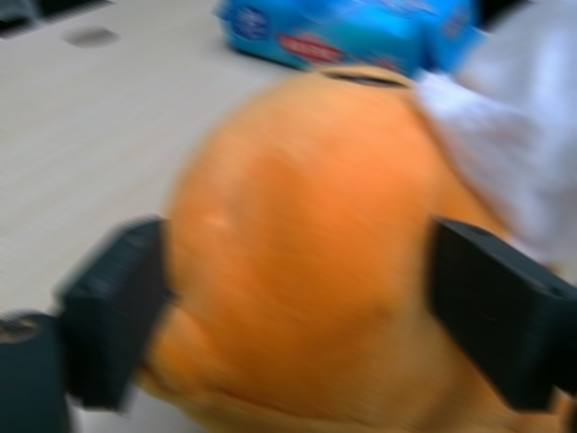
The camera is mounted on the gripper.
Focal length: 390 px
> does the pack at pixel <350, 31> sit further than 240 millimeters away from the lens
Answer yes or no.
Yes.
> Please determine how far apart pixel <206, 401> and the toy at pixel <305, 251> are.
My estimate is 38 millimeters.
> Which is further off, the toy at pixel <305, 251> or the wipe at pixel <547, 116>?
The wipe is further away.
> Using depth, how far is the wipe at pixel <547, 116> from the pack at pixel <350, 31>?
They're about 220 millimeters apart.
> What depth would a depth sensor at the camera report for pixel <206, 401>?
About 82 millimeters.
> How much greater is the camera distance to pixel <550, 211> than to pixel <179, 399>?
Something like 24 millimeters.
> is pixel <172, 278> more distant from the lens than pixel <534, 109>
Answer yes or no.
No.
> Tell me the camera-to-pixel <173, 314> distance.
Roughly 87 millimeters.
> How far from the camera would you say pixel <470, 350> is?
82 millimeters from the camera.
